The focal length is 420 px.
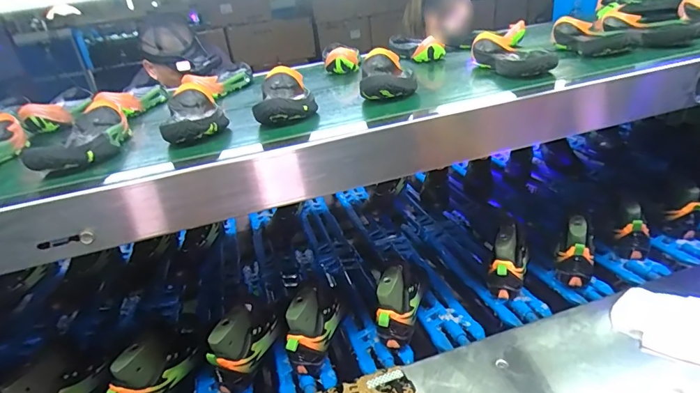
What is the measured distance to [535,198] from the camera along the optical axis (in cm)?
123.4

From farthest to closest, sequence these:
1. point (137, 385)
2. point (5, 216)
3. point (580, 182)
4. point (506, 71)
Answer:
point (580, 182)
point (506, 71)
point (137, 385)
point (5, 216)

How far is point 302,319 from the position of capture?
684 mm

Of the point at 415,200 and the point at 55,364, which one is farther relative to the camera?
the point at 415,200

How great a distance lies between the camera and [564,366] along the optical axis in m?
0.624

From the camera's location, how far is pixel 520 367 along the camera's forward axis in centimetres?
63.0

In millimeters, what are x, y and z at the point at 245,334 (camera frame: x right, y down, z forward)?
(-174, 230, 693)

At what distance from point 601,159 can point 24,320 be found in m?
1.670

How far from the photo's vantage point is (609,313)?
0.702m

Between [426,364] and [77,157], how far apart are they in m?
0.587

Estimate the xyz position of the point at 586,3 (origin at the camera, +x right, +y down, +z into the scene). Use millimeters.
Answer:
(850, -693, 1492)

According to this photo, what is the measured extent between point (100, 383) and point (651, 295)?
3.159 ft

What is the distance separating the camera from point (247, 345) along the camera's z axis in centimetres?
69.3

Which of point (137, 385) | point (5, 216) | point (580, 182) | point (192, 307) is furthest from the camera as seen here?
point (580, 182)

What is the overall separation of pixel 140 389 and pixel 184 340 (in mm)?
145

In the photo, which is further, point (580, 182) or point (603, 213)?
point (580, 182)

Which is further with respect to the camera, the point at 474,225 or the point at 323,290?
the point at 474,225

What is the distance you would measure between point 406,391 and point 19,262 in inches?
21.03

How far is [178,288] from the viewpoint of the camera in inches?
40.17

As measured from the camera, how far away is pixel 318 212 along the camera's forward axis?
1256 mm

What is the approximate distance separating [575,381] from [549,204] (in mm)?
734

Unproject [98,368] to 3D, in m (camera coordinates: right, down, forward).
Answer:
(-0.434, 0.298, 0.718)

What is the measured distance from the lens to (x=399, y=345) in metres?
0.725
